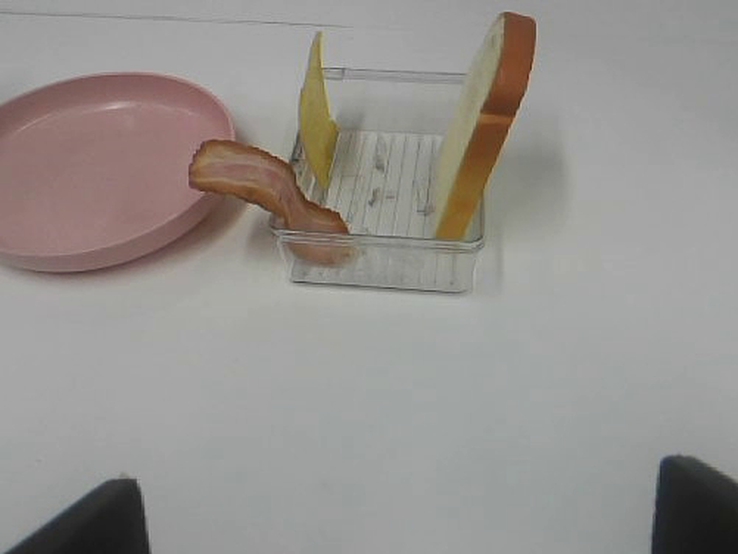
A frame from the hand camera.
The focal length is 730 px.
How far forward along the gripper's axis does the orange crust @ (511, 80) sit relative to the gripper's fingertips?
323 millimeters
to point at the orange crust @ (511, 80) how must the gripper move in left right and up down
Right: 73 millimeters; up: 54 millimeters
